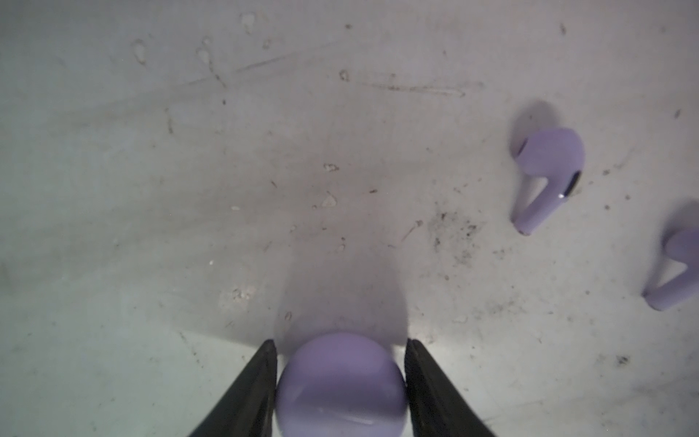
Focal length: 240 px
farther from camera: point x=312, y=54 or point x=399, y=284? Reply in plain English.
Point x=399, y=284 is deeper.

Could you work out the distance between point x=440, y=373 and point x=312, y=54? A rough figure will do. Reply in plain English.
Roughly 10 centimetres.

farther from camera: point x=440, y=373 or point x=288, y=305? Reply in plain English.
Point x=288, y=305.

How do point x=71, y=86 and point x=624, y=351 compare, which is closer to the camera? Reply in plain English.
Point x=71, y=86 sits closer.

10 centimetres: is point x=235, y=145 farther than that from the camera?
No.

